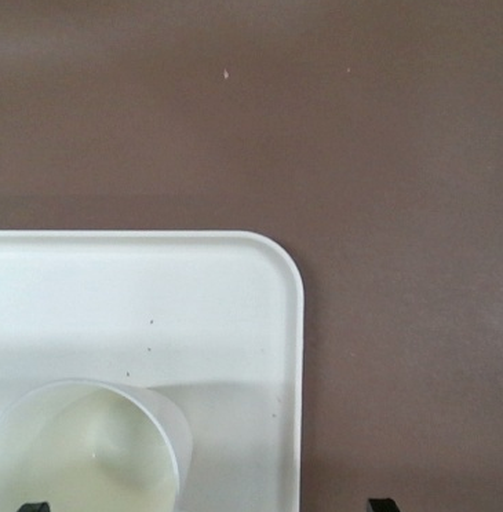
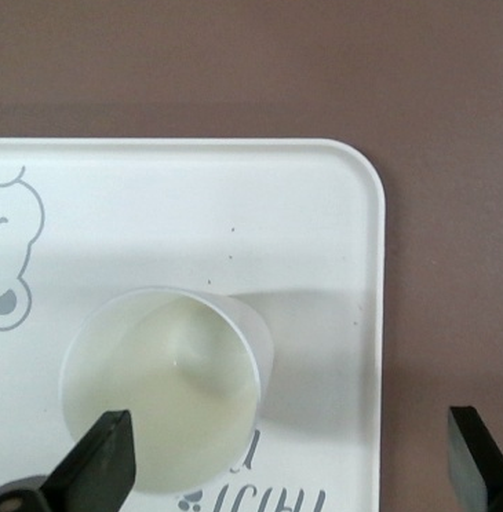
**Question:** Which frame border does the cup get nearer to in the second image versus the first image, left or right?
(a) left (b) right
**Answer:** b

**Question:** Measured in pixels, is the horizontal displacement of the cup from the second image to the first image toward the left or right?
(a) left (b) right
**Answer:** a

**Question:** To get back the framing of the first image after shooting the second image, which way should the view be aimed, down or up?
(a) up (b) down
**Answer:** a

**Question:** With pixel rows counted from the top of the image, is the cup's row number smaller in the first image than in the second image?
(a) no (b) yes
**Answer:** a

